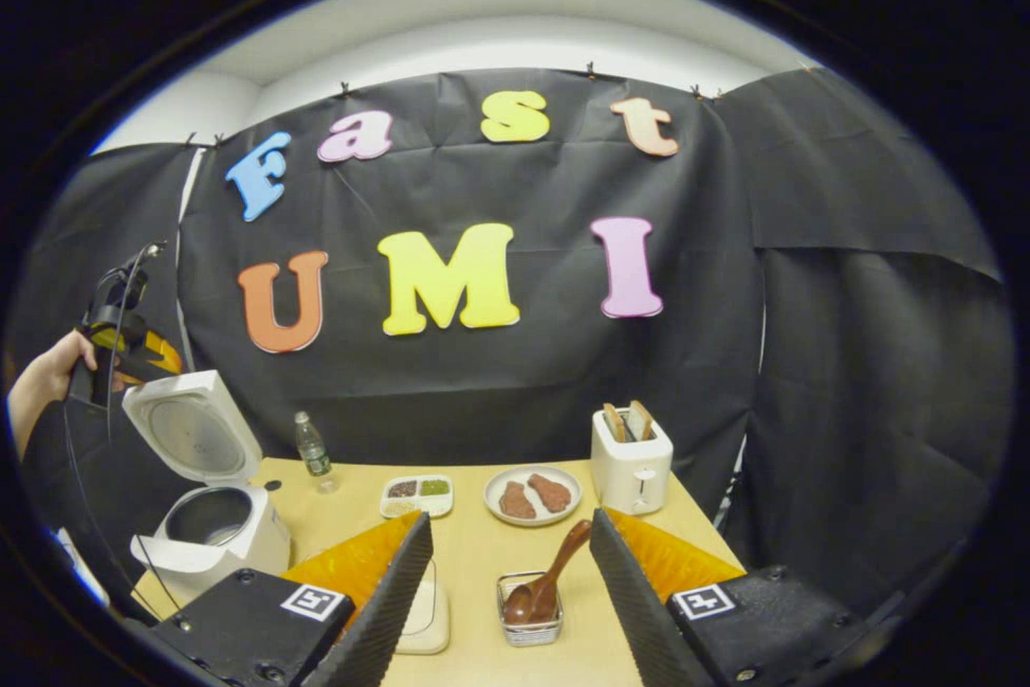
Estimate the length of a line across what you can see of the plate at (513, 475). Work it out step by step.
Actual size ≈ 20.0 cm
Edge pixels: (484, 496), (581, 496)
Apparent size = 581 - 484 = 97 px
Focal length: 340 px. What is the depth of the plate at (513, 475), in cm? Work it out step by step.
Depth = focal length · actual size / apparent size = 340 · 20.0 / 97 = 70.1 cm
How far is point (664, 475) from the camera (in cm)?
54.1
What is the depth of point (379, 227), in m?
0.78
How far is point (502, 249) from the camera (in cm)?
82.2
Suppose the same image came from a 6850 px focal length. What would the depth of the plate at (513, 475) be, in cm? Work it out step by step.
Depth = focal length · actual size / apparent size = 6850 · 20.0 / 97 = 1412.4 cm
